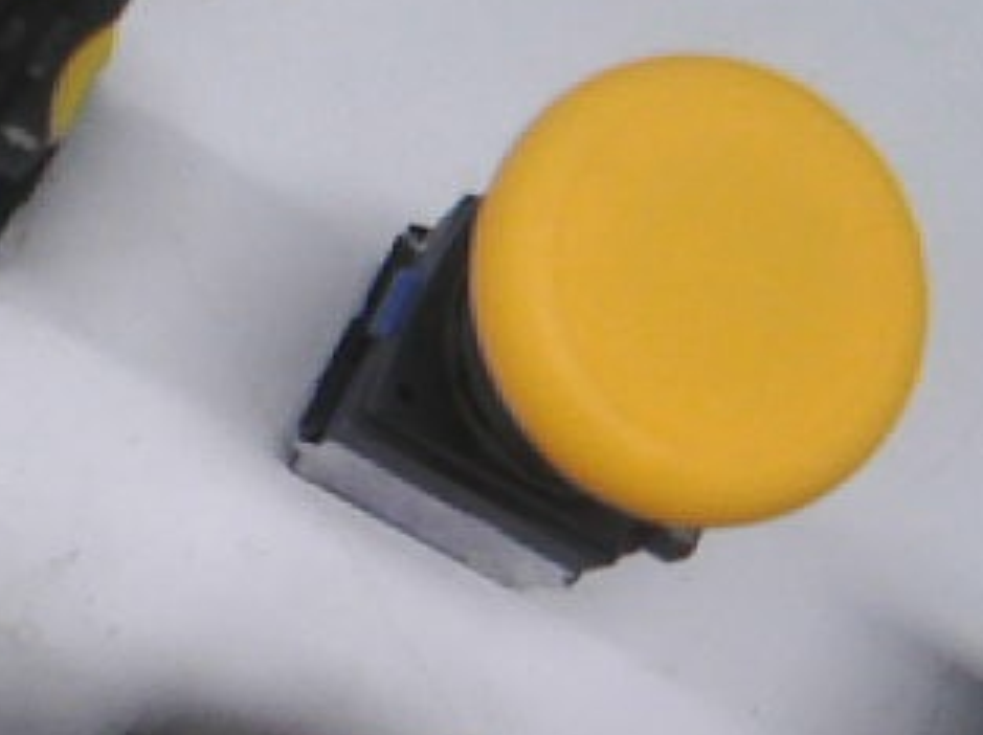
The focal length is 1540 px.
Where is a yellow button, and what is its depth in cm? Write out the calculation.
Pixel: (698, 271)
Opposite edges: (533, 125), (864, 456)
Apparent span = sqrt((864 - 533)^2 + (456 - 125)^2) = 468 px
Actual span ≈ 3.8 cm
Distance from the camera = focal length * actual span / apparent span = 1540 * 3.8 / 468 = 12.5 cm
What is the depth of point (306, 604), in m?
0.19
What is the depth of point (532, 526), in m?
0.16
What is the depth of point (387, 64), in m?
0.20
